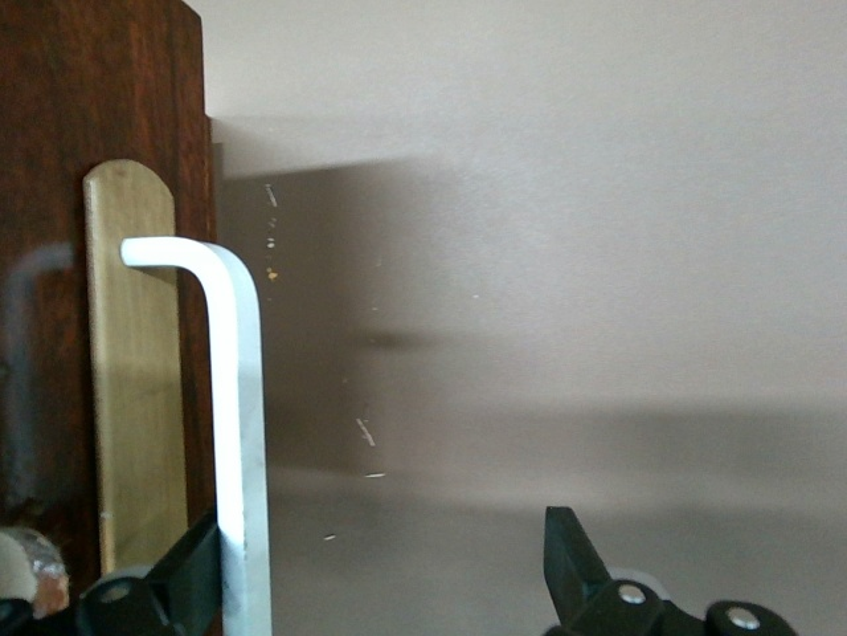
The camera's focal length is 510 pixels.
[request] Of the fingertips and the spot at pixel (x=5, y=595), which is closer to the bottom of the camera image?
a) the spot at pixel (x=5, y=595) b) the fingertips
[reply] a
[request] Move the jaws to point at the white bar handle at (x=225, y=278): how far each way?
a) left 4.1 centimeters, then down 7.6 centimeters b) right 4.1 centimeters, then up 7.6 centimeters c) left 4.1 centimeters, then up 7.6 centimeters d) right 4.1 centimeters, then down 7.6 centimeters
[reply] c
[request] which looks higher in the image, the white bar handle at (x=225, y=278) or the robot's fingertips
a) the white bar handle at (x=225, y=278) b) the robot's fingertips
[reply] a
